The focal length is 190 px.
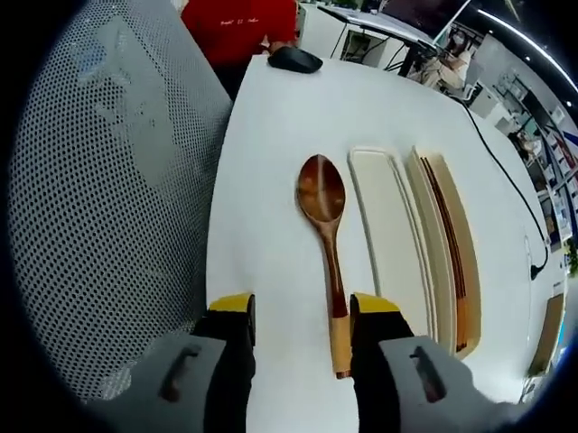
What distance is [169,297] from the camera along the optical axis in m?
0.111

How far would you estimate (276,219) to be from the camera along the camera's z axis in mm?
152

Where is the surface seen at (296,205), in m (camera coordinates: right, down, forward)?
(-0.001, -0.005, 0.159)

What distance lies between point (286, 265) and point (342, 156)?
0.122m

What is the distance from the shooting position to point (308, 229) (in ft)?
0.495

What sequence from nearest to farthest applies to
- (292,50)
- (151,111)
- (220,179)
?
(151,111)
(220,179)
(292,50)

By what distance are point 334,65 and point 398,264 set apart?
1.230ft

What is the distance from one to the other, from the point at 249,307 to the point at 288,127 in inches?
7.11

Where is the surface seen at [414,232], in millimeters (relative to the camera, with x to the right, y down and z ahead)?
(112, 20, 159)

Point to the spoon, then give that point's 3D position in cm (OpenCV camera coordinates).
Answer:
(326, 243), at (2.2, 2.4, 14.3)

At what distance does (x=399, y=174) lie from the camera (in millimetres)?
187

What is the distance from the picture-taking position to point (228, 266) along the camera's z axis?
0.133 meters

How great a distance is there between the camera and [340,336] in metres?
0.114

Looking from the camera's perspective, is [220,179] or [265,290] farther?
[220,179]

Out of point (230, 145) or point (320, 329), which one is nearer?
point (320, 329)

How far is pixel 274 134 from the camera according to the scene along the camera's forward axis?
0.628ft

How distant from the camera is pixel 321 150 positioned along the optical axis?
0.188 metres

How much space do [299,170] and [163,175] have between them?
12.0 cm
